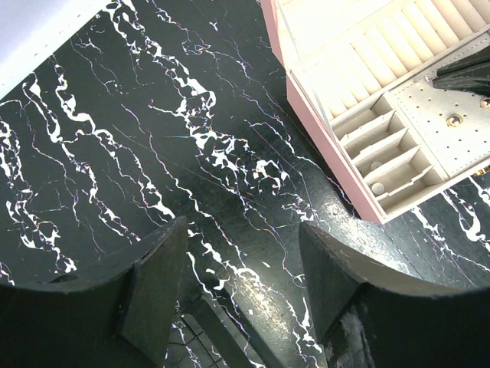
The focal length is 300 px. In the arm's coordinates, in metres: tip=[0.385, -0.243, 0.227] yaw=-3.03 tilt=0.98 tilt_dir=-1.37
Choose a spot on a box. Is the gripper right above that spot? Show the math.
Box: at (361, 60)
Going straight down, the gripper lands at: (267, 221)
Gap right in the image ~ 0.096 m
Gap up in the image ~ 0.158 m
Image right, in the arm's axes = (cos(yaw), sin(yaw)) = (cos(-3.03), sin(-3.03)) = (-0.994, -0.111)
Image up, in the arm's axes = (-sin(yaw), cos(yaw)) = (0.111, -0.994)
Move = gap right * image right + gap up * image up = 0.096 * (-0.994, -0.111) + 0.158 * (0.111, -0.994) = (-0.078, -0.168) m
New position = tip + move = (0.385, -0.243) + (-0.078, -0.168) = (0.307, -0.411) m
Length of the move = sqrt((-0.078)**2 + (-0.168)**2) = 0.185 m
Lined up (within 0.02 m)? 0.185 >= 0.02, so no
